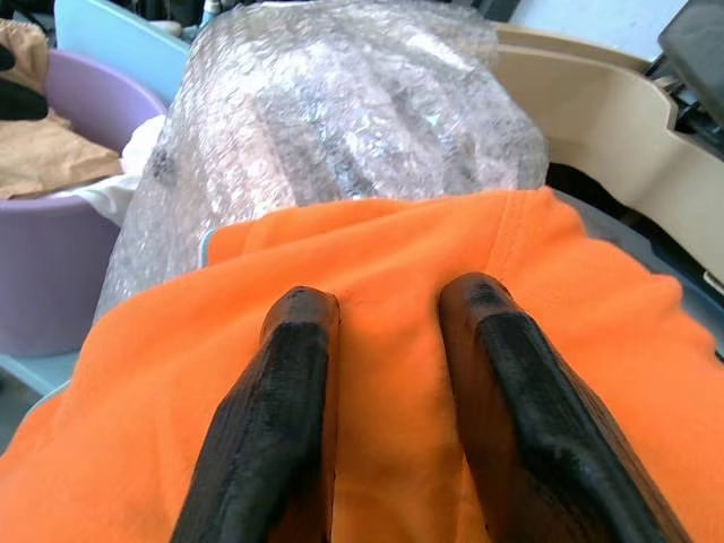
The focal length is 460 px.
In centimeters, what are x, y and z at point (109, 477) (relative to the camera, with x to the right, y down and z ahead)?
(-4.7, 4.0, 8.5)

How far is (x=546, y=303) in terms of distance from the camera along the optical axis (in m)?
0.109

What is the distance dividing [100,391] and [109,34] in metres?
0.711

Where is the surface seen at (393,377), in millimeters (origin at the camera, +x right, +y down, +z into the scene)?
(6, 23, 91)

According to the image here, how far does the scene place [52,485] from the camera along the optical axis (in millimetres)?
84

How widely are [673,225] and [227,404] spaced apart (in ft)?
1.362

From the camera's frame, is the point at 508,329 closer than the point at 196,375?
Yes

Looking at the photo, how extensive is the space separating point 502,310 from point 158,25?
2.304ft

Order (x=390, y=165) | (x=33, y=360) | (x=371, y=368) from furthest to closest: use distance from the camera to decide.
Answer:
(x=33, y=360) → (x=390, y=165) → (x=371, y=368)

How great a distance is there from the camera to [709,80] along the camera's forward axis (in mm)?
329

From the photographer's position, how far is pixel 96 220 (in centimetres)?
47.1

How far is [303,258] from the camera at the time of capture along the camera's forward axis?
0.371 ft

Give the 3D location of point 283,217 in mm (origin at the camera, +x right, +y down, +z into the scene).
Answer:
(-22, -13, 128)

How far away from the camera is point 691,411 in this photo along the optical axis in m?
0.092

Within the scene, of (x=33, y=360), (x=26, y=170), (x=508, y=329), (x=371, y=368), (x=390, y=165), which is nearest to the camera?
(x=508, y=329)

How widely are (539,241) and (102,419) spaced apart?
10.8 centimetres

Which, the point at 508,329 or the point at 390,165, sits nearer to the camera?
the point at 508,329

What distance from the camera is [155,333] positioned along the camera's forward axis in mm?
106

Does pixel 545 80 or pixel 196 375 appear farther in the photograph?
pixel 545 80

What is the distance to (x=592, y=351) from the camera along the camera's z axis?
0.104 m

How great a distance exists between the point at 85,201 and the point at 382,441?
459mm

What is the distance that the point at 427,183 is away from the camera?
15.5cm
